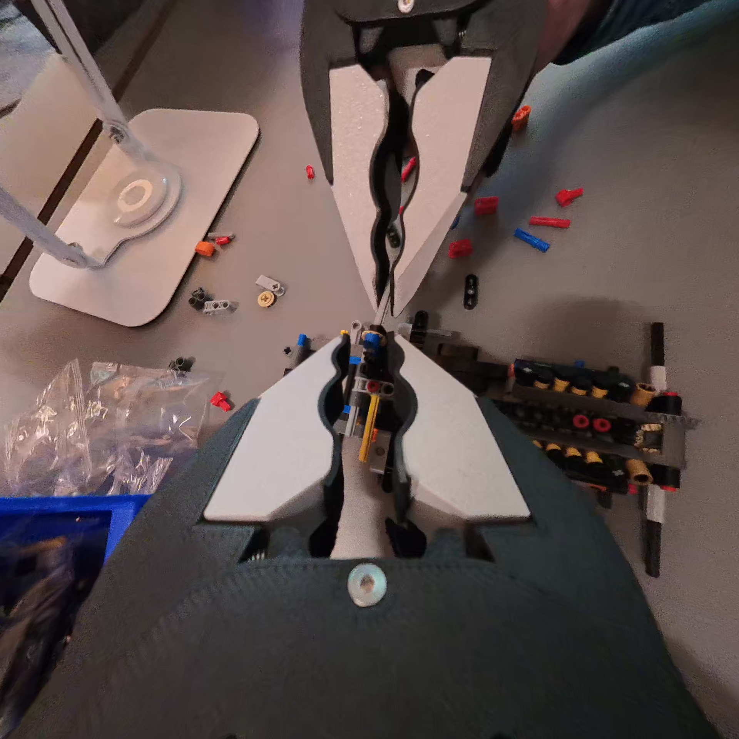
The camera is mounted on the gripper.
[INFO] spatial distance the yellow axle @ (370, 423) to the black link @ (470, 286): 11.0 centimetres.
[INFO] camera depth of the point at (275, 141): 28.1 centimetres.
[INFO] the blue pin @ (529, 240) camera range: 19.9 centimetres.
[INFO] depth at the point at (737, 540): 14.1 centimetres.
